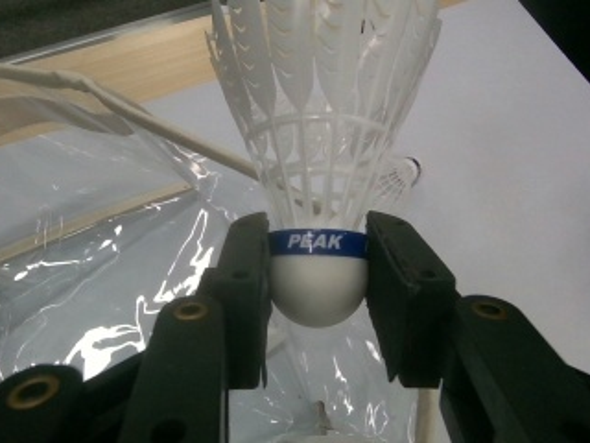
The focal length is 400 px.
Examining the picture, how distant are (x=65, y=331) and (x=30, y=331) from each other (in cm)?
2.6

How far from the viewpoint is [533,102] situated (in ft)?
1.704

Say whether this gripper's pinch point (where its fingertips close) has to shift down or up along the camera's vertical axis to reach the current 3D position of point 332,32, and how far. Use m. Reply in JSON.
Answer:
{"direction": "up", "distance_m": 0.041}

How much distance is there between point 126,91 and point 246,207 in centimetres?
18.2

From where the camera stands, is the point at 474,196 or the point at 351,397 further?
the point at 474,196

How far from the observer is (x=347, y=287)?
0.089m

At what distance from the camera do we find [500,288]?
41.3 cm

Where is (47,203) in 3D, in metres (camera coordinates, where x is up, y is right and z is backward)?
(0.015, -0.216, -0.337)

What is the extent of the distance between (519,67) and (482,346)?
0.587 meters

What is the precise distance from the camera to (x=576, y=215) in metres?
0.470

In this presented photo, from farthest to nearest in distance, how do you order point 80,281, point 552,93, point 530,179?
point 552,93
point 530,179
point 80,281

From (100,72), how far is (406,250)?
0.432 meters

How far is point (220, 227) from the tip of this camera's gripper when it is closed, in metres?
0.262

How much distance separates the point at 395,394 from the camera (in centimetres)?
35.1

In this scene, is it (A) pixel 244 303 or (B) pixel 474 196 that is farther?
(B) pixel 474 196

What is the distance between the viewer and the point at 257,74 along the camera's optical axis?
0.251ft

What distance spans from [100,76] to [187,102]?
9.9 centimetres

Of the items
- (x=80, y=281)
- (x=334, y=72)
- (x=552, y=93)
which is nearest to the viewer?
(x=334, y=72)

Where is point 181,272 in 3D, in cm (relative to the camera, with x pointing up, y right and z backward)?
(-4.4, -9.9, -34.4)

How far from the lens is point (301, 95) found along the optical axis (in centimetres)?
7.5

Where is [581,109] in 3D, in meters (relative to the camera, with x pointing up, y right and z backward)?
(0.146, 0.374, -0.534)

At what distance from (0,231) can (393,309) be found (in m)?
0.358

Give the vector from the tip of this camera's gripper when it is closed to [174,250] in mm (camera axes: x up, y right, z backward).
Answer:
(-18, -112, -236)

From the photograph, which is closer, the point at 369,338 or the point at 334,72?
the point at 334,72

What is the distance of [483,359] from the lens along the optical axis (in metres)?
0.060

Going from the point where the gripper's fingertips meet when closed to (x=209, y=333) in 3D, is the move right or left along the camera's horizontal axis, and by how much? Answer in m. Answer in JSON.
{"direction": "left", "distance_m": 0.019}

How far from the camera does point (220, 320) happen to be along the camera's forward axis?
67 millimetres
